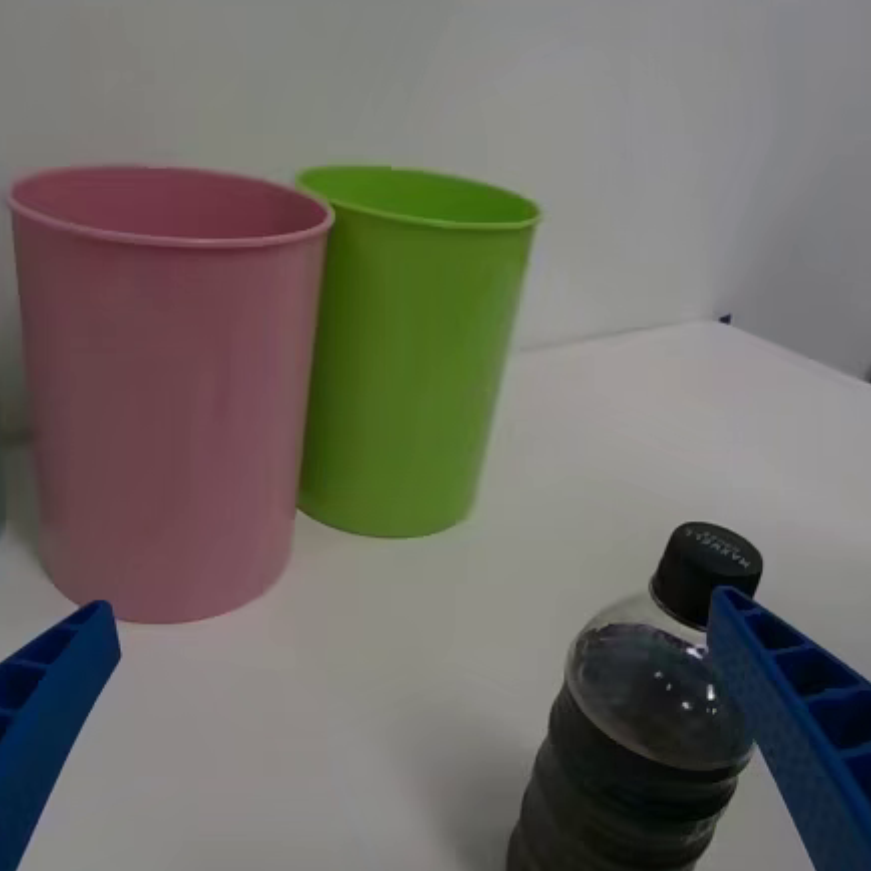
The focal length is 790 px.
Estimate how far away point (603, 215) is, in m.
0.871
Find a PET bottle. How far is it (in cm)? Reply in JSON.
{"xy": [635, 753], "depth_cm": 25.5}
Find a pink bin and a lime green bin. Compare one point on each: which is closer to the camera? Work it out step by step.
Pink bin: pixel (167, 388), depth: about 37.3 cm
Lime green bin: pixel (414, 348), depth: about 47.8 cm
Depths: 37.3 < 47.8
Answer: pink bin
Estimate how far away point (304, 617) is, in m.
0.461
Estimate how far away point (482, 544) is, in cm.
54.9
